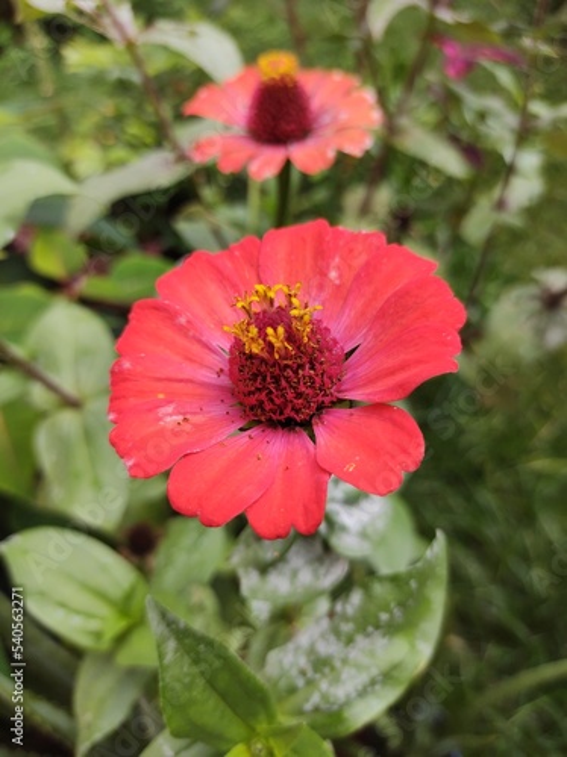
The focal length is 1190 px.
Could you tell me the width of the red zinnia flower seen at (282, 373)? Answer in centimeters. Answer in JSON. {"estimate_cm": 6.9}
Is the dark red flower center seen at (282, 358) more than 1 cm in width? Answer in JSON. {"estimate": true}
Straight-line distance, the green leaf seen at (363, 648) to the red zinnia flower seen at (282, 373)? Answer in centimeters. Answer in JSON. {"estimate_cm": 5.4}
